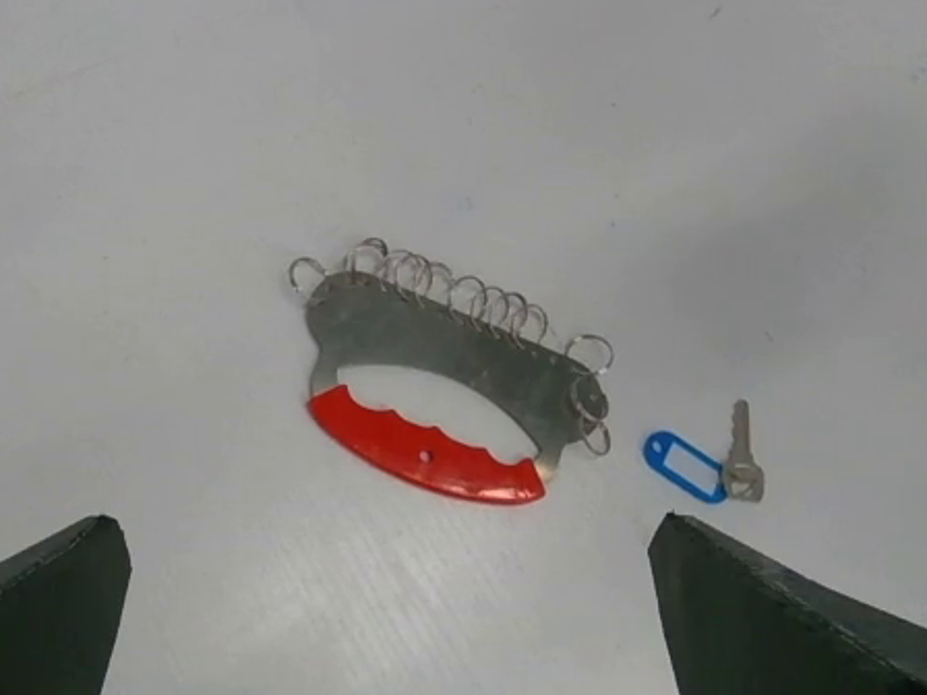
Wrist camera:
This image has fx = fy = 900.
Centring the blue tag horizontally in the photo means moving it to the left.
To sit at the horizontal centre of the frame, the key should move left.
